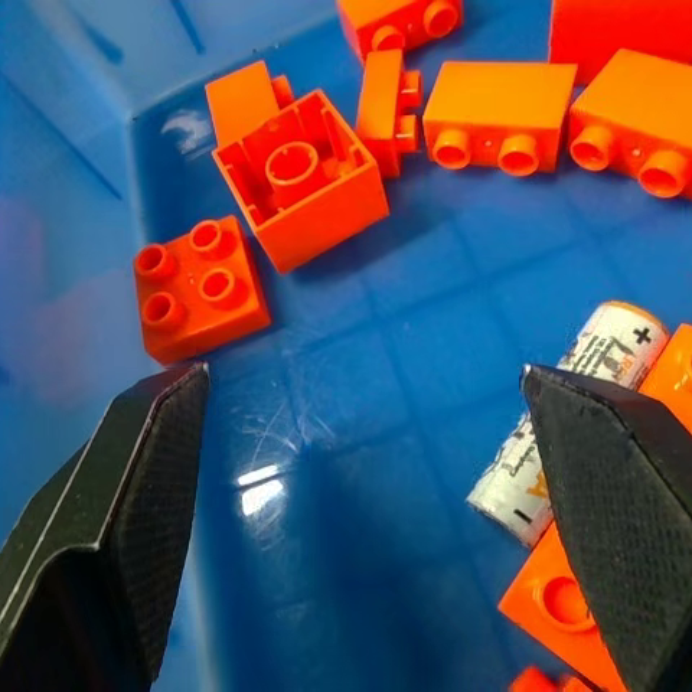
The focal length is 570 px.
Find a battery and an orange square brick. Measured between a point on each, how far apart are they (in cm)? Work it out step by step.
Battery: at (620, 342), depth: about 10.8 cm
Orange square brick: at (199, 294), depth: about 13.9 cm
Offset across the image: about 8.5 cm
Depth offset = 13.9 - 10.8 = 3.1 cm
Straight-line distance = sqrt(offset across the image^2 + depth offset^2) = sqrt(8.5^2 + 3.1^2) = 9.0 cm
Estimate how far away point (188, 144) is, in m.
0.179
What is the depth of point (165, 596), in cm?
7.5
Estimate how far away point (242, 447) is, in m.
0.131
